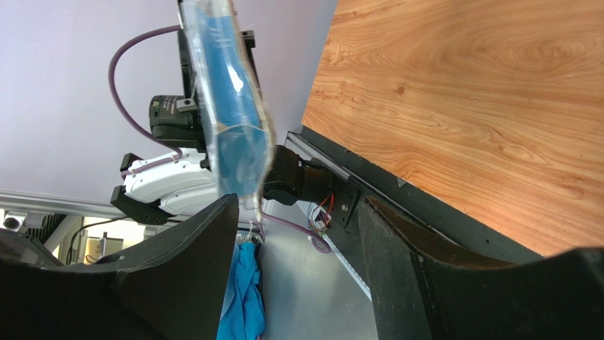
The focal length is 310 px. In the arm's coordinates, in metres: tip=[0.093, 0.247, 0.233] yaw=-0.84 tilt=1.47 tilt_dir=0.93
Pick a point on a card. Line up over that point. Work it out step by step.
Card: pixel (230, 120)
Going straight down, the gripper lands at: (558, 246)
Gap right in the picture ≈ 0.032 m (measured in the arm's xy plane; from this camera angle, the point appears left of the landing spot)
Gap up in the picture ≈ 0.015 m
Picture right, in the arm's axes = (cos(yaw), sin(yaw)) = (cos(-0.84), sin(-0.84)) = (0.667, -0.745)
Picture up, in the arm's axes = (-sin(yaw), cos(yaw)) = (0.745, 0.667)
Move = gap right × picture right + gap up × picture up = 0.032 × (0.667, -0.745) + 0.015 × (0.745, 0.667) = (0.033, -0.014) m
New position = tip + move = (0.093, 0.247) + (0.033, -0.014) = (0.126, 0.233) m
Distance to move = √(0.033² + (-0.014)²) = 0.036 m
Lined up before the move (within 0.02 m)? 0.036 ≥ 0.02, so no
